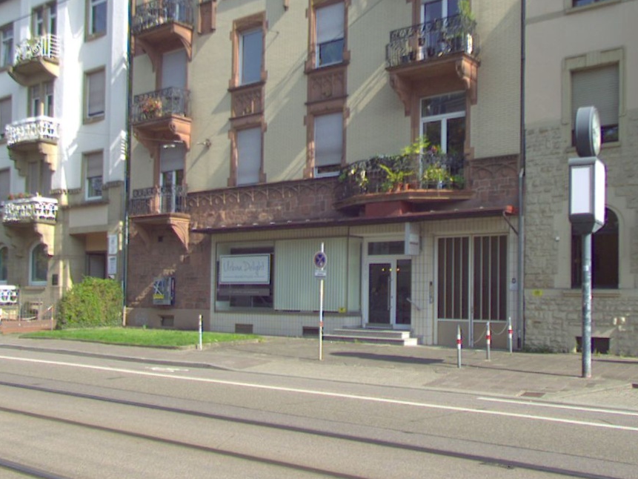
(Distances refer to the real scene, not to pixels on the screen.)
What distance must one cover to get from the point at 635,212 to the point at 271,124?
1202cm

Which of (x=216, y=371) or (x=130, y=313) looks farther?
(x=130, y=313)

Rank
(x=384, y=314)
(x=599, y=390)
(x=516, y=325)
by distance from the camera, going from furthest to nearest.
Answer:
(x=384, y=314) > (x=516, y=325) > (x=599, y=390)

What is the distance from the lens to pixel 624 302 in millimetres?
18034

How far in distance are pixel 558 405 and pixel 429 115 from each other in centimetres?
1395

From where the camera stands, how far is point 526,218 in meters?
19.7

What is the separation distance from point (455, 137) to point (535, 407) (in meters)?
15.5

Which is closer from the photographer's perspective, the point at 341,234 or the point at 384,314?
the point at 341,234

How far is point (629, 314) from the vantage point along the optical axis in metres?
18.0

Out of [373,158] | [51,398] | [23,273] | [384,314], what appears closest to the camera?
[51,398]

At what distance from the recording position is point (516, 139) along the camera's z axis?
2007cm

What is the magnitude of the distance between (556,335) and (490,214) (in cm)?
342

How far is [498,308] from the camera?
2020 cm

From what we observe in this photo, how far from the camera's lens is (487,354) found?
17.2 m

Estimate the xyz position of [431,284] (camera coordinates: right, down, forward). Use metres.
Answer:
(3.19, 1.25, 21.23)

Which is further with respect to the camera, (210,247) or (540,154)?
(210,247)

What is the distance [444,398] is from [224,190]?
15591 mm

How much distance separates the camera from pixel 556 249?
62.9ft

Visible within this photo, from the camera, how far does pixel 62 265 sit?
31.7 meters

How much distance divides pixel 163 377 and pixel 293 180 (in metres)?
11.3

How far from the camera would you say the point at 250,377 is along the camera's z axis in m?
15.4

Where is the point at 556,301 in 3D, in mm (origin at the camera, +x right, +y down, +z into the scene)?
(5983, 1529, 19015)

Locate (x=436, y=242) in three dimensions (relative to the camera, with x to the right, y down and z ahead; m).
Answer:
(3.38, 0.09, 21.49)
